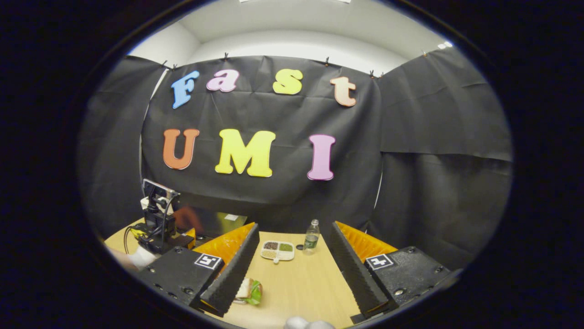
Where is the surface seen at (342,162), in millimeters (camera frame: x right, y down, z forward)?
(299, -34, 843)

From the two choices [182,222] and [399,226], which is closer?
[182,222]

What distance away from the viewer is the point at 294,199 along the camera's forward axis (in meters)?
0.81

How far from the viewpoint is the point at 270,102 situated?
0.78 m

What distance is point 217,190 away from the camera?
0.76 metres

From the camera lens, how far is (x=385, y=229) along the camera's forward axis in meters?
0.67

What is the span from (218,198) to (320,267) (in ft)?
2.25

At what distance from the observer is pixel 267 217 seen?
80.1cm

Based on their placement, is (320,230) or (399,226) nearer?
(399,226)

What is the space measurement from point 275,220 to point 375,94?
121.8 cm

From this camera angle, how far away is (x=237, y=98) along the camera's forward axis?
29.57 inches

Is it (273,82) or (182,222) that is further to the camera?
(273,82)

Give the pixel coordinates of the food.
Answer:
(250, 291)

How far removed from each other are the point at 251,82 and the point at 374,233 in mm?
1364

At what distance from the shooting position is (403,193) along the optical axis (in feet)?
2.04

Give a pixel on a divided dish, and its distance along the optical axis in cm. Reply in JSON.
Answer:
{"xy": [277, 251], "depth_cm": 56.0}

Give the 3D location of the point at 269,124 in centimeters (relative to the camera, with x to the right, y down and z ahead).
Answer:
(-13.4, -28.1, 79.1)

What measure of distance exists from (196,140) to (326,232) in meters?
1.05

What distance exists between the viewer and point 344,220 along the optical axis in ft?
2.78
